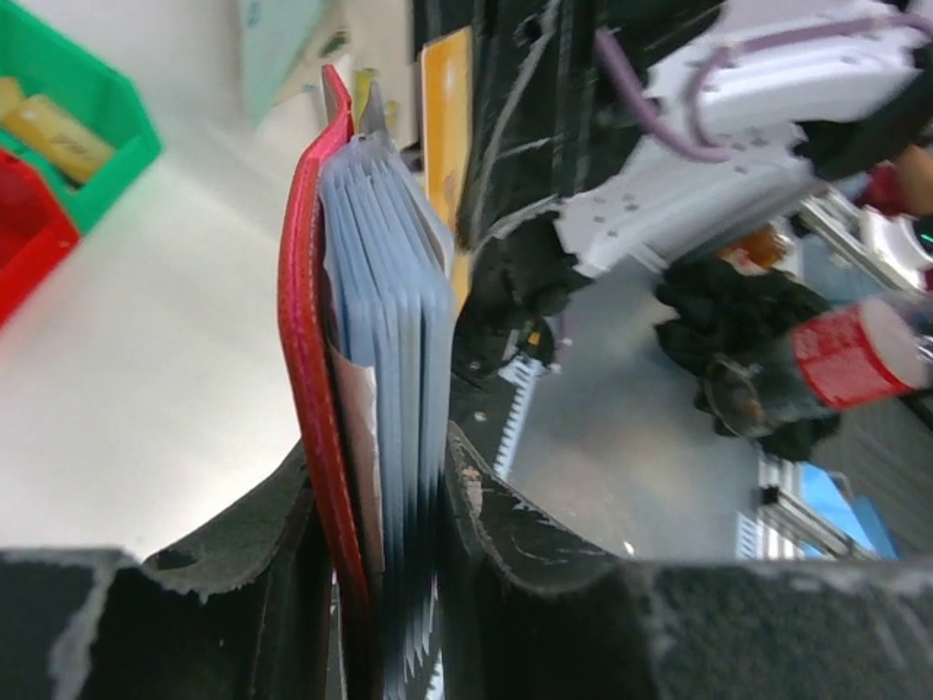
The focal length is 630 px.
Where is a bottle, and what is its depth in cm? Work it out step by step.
Position in the image: (884, 346)
Endpoints: (841, 308), (870, 401)
Size in the image = √((870 - 841)² + (401 - 308)²) = 97 px
True size ≈ 10.4 cm
Depth = focal length × true size / size in the image = 630 × 10.4 / 97 = 67.5 cm
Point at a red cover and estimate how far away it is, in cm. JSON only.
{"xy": [303, 288], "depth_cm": 8.1}
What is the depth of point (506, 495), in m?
0.096
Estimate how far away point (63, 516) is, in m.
0.436
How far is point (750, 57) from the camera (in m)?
0.370
